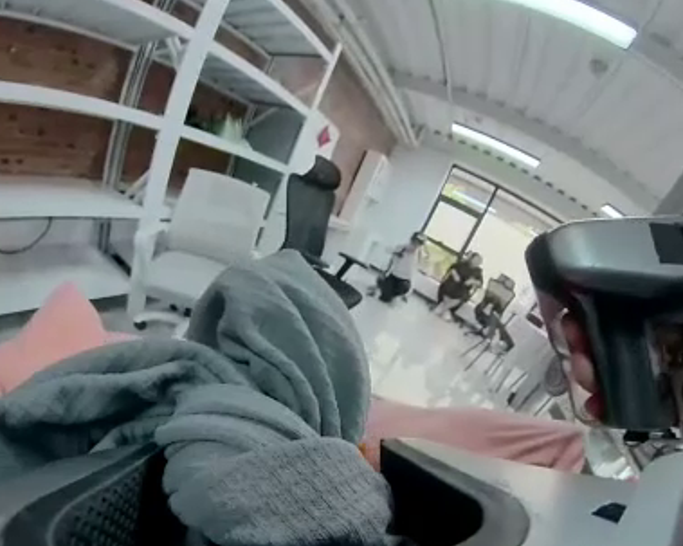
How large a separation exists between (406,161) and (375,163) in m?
1.35

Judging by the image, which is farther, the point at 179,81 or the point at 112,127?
the point at 112,127

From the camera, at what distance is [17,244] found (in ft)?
2.91

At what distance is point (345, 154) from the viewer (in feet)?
13.76

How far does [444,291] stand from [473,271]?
66.2 cm

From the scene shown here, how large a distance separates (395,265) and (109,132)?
3.85 metres

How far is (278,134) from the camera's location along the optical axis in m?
2.05

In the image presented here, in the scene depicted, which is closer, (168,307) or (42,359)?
(42,359)

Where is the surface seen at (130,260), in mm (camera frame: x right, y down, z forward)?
(-1384, -127, 1470)

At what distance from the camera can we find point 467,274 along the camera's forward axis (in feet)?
16.88

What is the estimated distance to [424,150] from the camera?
565.6cm

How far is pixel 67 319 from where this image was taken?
0.38 metres

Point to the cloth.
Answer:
(267, 429)

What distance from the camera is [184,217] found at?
1.32 m

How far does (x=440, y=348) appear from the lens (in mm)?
3565

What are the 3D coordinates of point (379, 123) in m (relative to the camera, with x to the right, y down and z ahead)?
(0.743, -2.624, 4.711)

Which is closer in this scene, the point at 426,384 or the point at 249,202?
the point at 249,202

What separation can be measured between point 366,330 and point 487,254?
3.99 m
